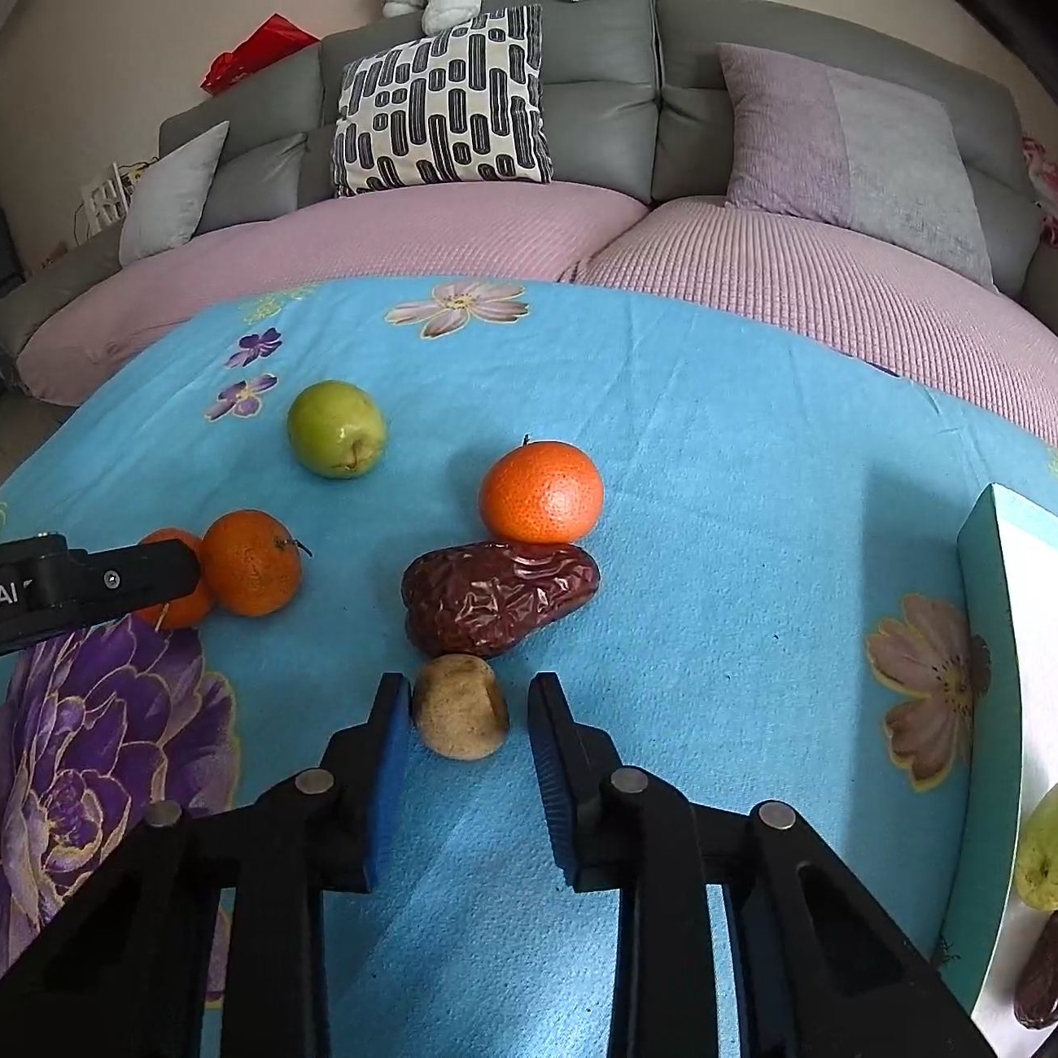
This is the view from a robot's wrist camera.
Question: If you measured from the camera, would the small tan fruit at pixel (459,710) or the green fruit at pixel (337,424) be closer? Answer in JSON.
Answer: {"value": "small tan fruit"}

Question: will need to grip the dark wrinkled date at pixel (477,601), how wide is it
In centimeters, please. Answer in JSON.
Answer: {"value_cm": 2.9}

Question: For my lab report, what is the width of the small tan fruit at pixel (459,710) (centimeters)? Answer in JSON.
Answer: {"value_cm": 2.1}

